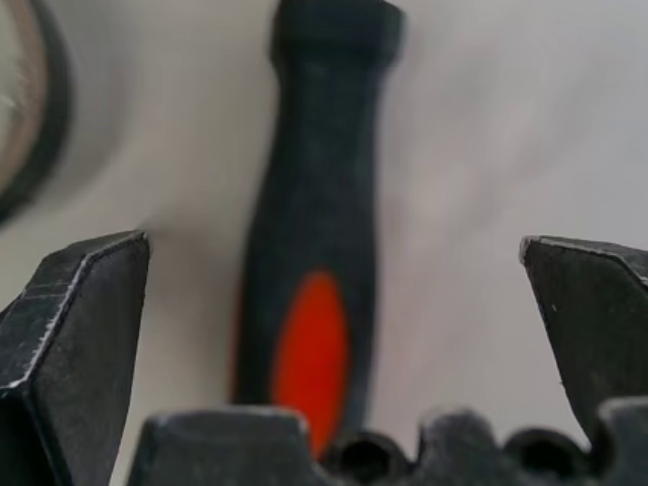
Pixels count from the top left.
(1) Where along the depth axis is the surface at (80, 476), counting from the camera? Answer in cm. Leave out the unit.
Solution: 6.7
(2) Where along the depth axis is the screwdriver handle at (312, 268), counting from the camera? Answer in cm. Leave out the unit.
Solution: 10.5
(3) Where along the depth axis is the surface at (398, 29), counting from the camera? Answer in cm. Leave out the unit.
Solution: 11.0
